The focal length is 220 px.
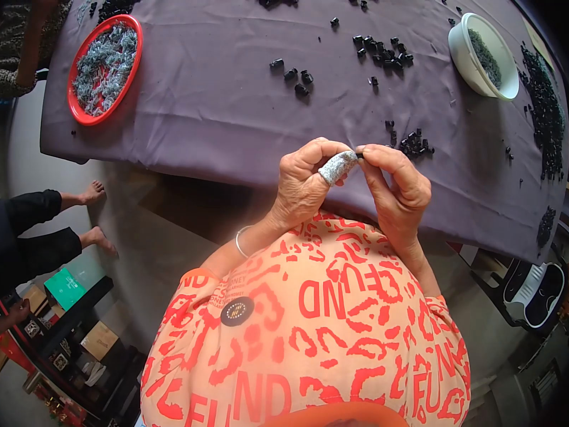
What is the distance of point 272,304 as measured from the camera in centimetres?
18.8

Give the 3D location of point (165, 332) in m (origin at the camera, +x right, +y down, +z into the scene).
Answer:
(-0.123, 0.126, 0.181)

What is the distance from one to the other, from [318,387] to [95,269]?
2.024 m

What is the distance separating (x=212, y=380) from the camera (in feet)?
0.450

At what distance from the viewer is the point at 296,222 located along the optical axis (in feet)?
0.839

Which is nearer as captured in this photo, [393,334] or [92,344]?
[393,334]

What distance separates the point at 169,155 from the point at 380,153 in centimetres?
31.4

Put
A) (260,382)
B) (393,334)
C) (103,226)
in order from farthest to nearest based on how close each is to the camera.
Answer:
(103,226) → (393,334) → (260,382)

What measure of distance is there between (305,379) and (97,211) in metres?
1.338

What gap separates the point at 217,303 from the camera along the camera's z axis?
8.53 inches

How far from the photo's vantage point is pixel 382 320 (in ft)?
0.560

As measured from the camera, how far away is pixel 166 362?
14.5 centimetres

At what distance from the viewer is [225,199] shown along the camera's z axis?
0.585 metres

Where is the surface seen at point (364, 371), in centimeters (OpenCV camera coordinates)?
(6.6, 12.2, 13.0)

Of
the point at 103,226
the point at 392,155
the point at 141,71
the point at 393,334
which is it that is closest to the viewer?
the point at 393,334

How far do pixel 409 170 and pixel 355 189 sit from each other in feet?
0.412

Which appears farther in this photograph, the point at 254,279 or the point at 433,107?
the point at 433,107

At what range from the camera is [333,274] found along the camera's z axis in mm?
220

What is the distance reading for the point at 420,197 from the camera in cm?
18.8

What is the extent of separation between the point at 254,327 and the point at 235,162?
23.7cm

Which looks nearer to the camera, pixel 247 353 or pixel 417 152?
pixel 247 353

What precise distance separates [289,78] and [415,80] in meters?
0.206

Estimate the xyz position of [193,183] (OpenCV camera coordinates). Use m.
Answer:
(-0.263, -0.089, 0.598)
